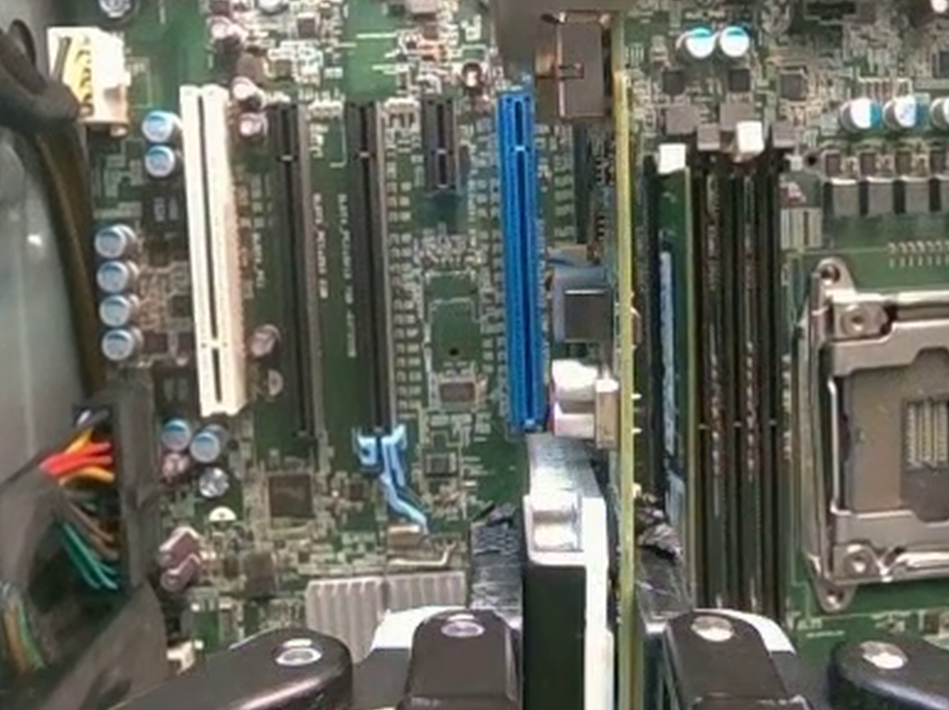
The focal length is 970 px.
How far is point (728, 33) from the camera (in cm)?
26.6
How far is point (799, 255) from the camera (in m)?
0.28
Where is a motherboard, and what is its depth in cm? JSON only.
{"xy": [915, 131], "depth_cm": 27.9}
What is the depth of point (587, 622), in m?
0.12
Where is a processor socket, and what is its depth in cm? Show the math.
Location: (928, 479)
Edge pixels: (922, 292), (930, 578)
Size in the image = √((930 − 922)² + (578 − 292)²) = 286 px
Real size ≈ 8.5 cm
Distance from the camera = focal length × real size / size in the image = 970 × 8.5 / 286 = 28.8 cm
